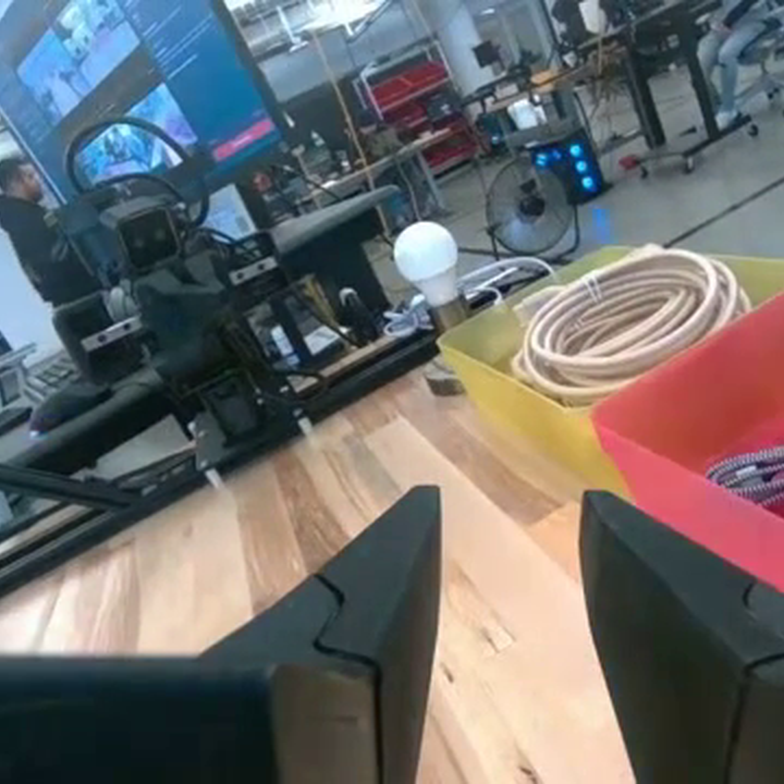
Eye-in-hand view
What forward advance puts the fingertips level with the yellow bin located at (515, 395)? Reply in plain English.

Approximately 35.1cm.

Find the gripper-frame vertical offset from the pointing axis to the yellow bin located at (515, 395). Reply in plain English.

It's 11.0cm down in the gripper's frame.

